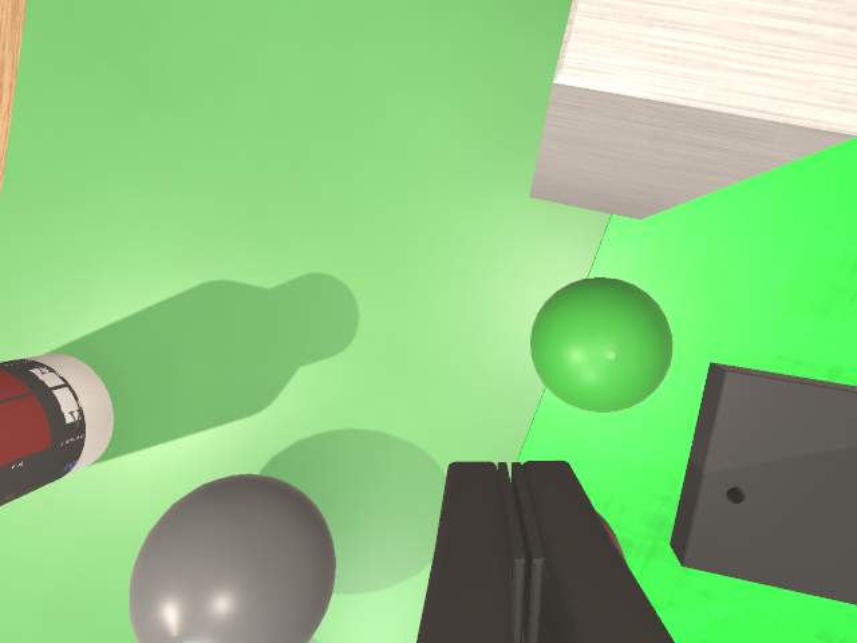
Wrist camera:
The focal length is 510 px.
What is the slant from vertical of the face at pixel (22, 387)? 0 degrees
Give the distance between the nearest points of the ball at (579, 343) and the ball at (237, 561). 9 centimetres
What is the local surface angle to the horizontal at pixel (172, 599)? 23 degrees
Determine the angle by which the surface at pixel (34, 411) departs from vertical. 0 degrees
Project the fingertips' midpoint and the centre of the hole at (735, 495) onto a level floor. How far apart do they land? 8 centimetres
